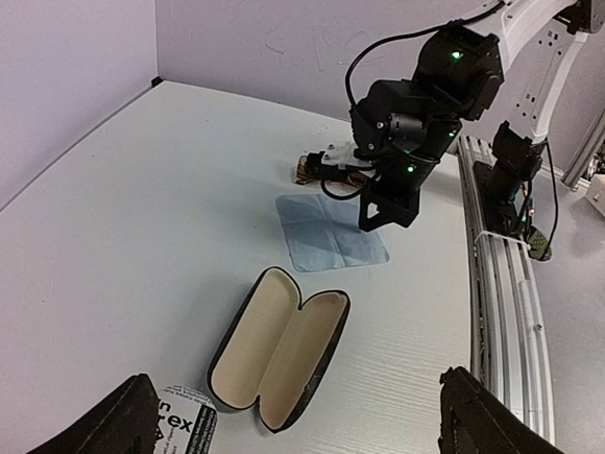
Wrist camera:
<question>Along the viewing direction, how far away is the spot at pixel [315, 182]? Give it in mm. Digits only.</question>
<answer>568</answer>
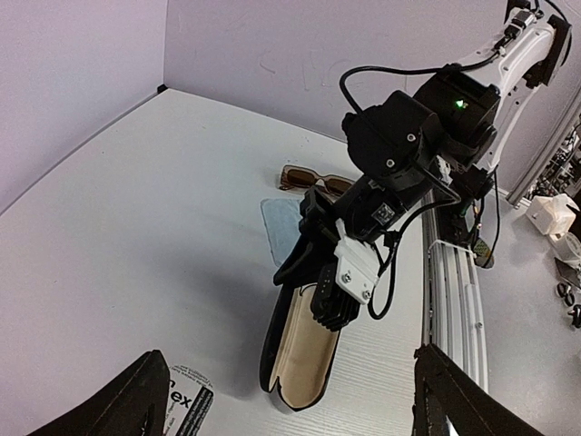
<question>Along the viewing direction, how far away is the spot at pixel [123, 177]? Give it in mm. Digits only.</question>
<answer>508</answer>
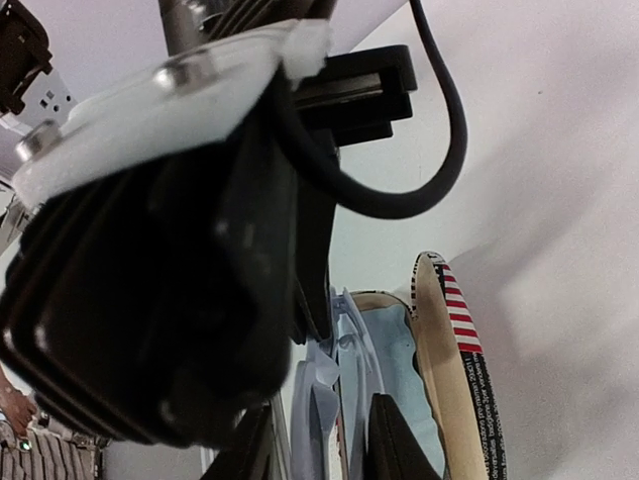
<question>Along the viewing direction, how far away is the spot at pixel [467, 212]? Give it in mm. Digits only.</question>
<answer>241</answer>
